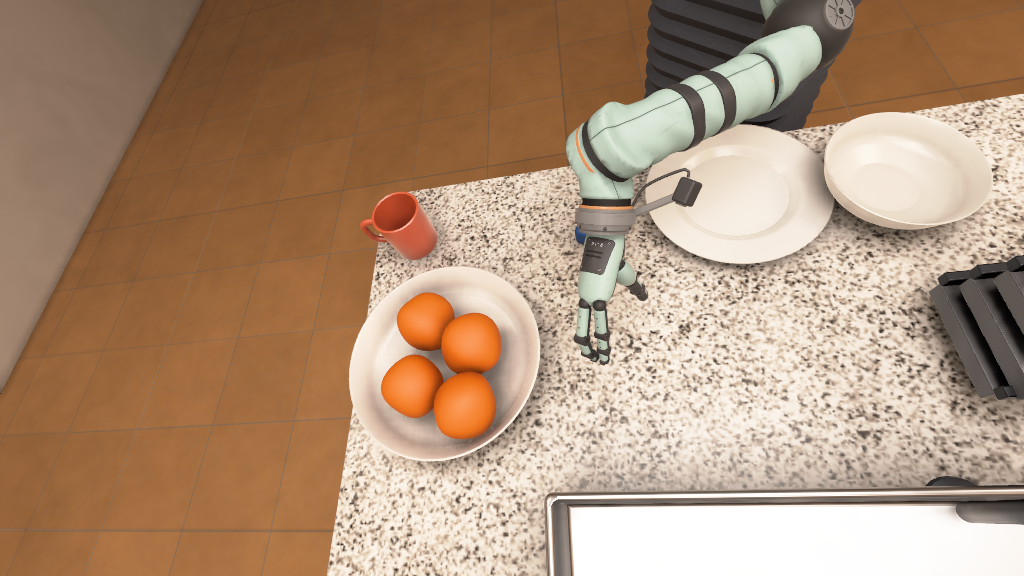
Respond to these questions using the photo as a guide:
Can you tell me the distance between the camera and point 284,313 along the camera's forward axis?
198.8 centimetres

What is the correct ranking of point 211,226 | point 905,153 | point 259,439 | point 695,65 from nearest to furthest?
point 905,153, point 695,65, point 259,439, point 211,226

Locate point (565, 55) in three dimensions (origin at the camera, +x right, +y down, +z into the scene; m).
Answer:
(0.281, -1.219, 2.329)

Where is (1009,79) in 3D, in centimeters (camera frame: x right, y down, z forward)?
(190.2, -79.7, 169.9)

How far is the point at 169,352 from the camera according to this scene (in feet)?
6.687

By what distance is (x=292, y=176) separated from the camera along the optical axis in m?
2.392

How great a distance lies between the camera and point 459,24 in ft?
8.746

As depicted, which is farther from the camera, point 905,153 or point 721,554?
point 905,153

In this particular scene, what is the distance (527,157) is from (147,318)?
2.001 meters

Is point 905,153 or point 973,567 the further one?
point 905,153

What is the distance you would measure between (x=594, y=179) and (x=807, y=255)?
373mm

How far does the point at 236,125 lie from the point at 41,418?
5.896 feet

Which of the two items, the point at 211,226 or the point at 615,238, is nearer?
the point at 615,238

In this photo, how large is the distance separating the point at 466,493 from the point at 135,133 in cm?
363.0

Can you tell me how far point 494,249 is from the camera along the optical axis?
74.3cm

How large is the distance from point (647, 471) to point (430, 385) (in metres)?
0.292

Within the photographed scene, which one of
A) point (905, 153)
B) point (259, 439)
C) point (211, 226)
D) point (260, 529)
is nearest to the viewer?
point (905, 153)

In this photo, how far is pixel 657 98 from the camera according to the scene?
45.6cm

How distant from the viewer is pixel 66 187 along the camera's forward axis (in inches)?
99.51

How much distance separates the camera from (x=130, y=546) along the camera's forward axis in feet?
5.451

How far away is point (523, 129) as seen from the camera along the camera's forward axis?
216.0 centimetres

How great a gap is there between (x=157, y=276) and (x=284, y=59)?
1622mm

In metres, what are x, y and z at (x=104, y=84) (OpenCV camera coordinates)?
(-2.558, -1.278, 2.789)
